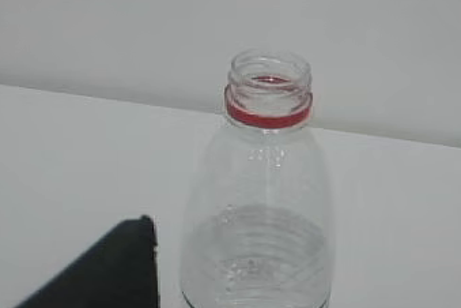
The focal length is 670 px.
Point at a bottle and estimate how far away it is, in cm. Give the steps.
Location: (256, 265)
Edges: (181, 252), (332, 252)
Size in pixels = 332 - 181 = 151 px
Real size: about 5.9 cm
Depth = focal length * real size / size in pixels = 670 * 5.9 / 151 = 26.2 cm
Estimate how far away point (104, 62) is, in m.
0.612
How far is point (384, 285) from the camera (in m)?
0.449
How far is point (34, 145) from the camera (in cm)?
53.9
